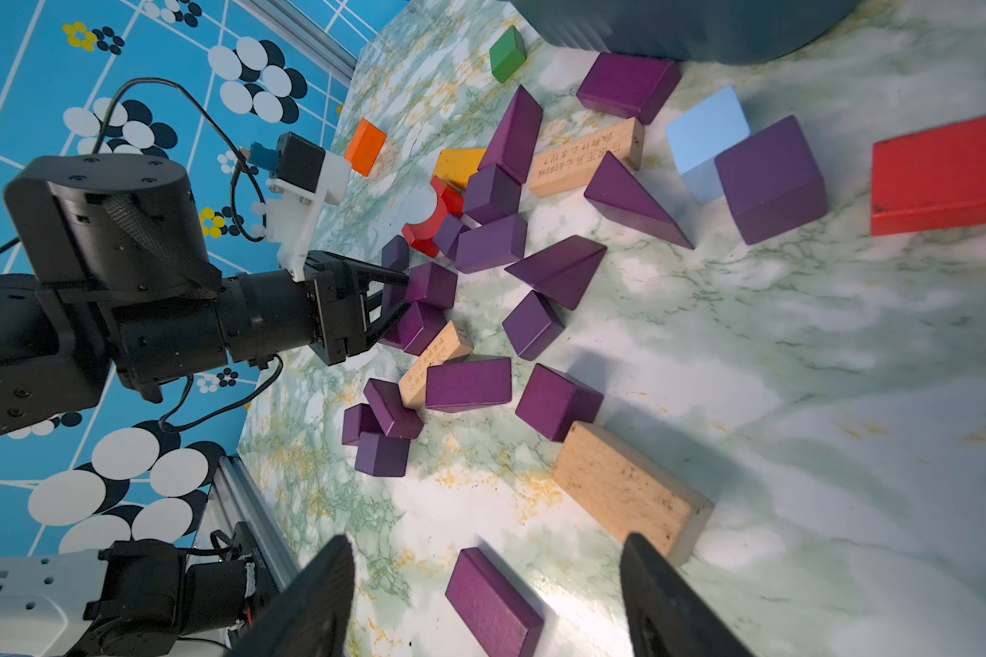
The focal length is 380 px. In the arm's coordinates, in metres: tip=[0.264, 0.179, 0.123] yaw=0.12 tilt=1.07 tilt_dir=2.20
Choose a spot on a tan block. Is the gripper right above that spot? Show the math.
Tan block: at (613, 481)
Where the gripper would land: (650, 538)
Error right in the picture ≈ 0.000 m
Error up in the picture ≈ 0.021 m
Picture right, in the arm's axes = (cos(yaw), sin(yaw)) = (cos(0.12), sin(0.12)) = (0.993, 0.120)
Picture up, in the arm's axes = (-sin(yaw), cos(yaw)) = (-0.120, 0.993)
Move = error right * picture right + error up * picture up = 0.000 * (0.993, 0.120) + 0.021 * (-0.120, 0.993) = (-0.003, 0.021) m
Target = tip + move = (0.264, 0.179) + (-0.003, 0.021) = (0.261, 0.200) m
Length of the move = sqrt((-0.003)^2 + 0.021^2) = 0.021 m
Lined up (within 0.02 m)? 0.021 >= 0.02, so no
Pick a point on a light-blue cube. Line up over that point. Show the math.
Light-blue cube: at (713, 125)
Where the gripper would land: (650, 538)
Error right in the picture ≈ 0.068 m
Error up in the picture ≈ 0.159 m
Picture right, in the arm's axes = (cos(yaw), sin(yaw)) = (cos(0.12), sin(0.12)) = (0.993, 0.120)
Picture up, in the arm's axes = (-sin(yaw), cos(yaw)) = (-0.120, 0.993)
Move = error right * picture right + error up * picture up = 0.068 * (0.993, 0.120) + 0.159 * (-0.120, 0.993) = (0.048, 0.166) m
Target = tip + move = (0.264, 0.179) + (0.048, 0.166) = (0.312, 0.345) m
Length of the move = sqrt(0.048^2 + 0.166^2) = 0.173 m
Lined up already (within 0.02 m)? 0.173 >= 0.02, so no
